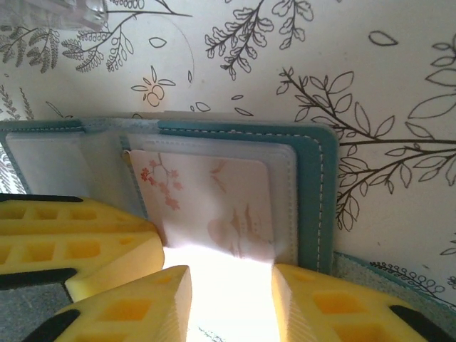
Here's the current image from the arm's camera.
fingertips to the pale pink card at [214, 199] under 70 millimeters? Yes
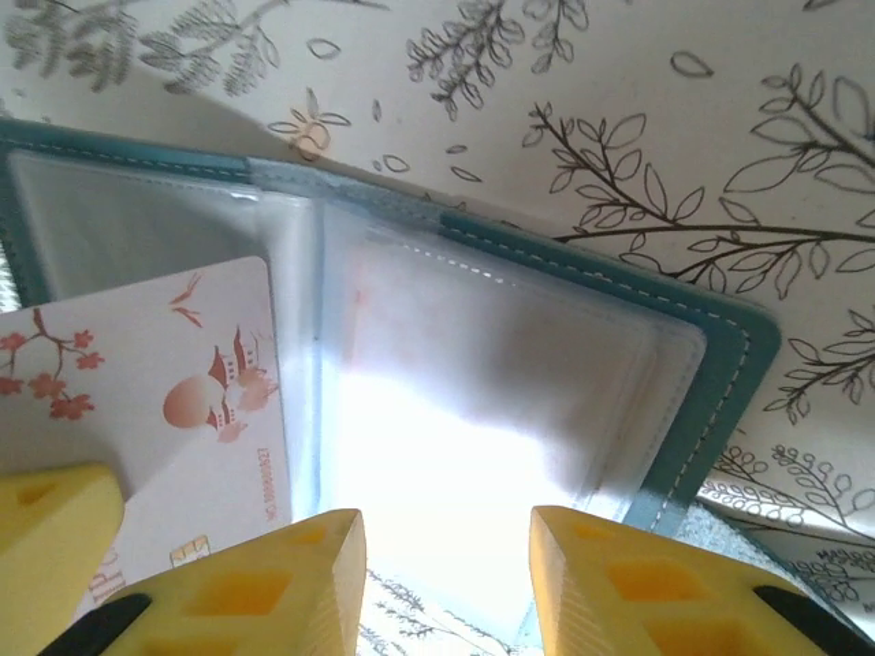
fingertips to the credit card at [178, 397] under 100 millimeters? Yes
